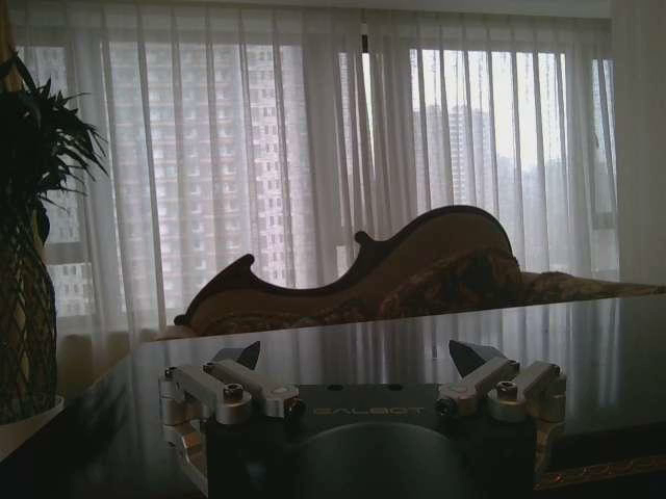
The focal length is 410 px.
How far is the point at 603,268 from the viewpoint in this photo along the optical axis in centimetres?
294.6

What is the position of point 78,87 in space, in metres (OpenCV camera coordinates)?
(-1.436, -0.936, 2.285)

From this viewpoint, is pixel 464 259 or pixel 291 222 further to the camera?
pixel 291 222

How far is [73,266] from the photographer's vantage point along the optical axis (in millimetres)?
2332

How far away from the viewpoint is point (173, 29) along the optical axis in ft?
7.711

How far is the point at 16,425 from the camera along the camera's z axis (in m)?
1.517

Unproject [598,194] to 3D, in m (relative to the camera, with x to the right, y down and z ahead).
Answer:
(1.906, -0.425, 2.920)

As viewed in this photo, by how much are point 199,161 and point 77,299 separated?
3.483ft

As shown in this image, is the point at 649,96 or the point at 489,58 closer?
the point at 649,96

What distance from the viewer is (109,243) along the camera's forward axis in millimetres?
2345

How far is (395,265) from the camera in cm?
198.4

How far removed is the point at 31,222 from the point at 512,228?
107.85 inches

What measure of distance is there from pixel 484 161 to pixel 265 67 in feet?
5.036

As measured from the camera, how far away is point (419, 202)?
8.771 feet

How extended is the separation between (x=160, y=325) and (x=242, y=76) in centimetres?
155.1

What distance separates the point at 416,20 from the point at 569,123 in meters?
1.290

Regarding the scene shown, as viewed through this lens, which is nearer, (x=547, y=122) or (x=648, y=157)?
(x=648, y=157)

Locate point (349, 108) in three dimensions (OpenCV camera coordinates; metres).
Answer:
(0.095, -0.912, 2.562)

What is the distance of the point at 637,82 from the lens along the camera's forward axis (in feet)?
7.180

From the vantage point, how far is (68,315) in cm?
233.6

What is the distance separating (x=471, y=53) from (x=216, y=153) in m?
1.798
